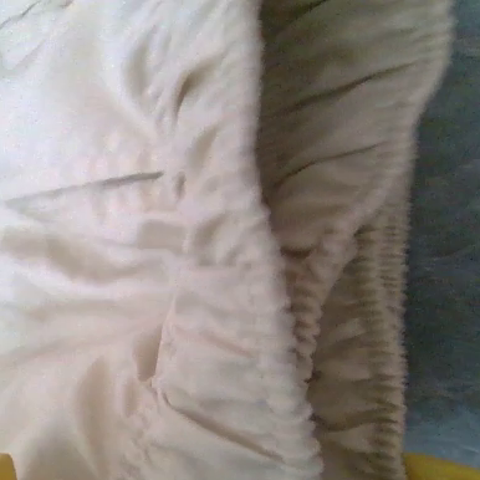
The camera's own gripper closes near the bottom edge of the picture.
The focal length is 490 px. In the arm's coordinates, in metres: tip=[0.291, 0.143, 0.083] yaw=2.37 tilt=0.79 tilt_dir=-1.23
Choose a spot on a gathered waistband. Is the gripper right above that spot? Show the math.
Gathered waistband: at (296, 410)
Where the gripper would land: (203, 477)
Gap right in the picture ≈ 0.024 m
Gap up in the picture ≈ 0.022 m
Picture right, in the arm's axes = (cos(yaw), sin(yaw)) = (cos(2.37), sin(2.37)) = (-0.717, 0.697)
Picture up, in the arm's axes = (-sin(yaw), cos(yaw)) = (-0.697, -0.717)
Move = gap right × picture right + gap up × picture up = 0.024 × (-0.717, 0.697) + 0.022 × (-0.697, -0.717) = (-0.033, 0.001) m
Goal = tip + move = (0.291, 0.143) + (-0.033, 0.001) = (0.258, 0.144) m
Length of the move = √((-0.033)² + 0.001²) = 0.033 m
Lined up (within 0.02 m)? 0.033 ≥ 0.02, so no
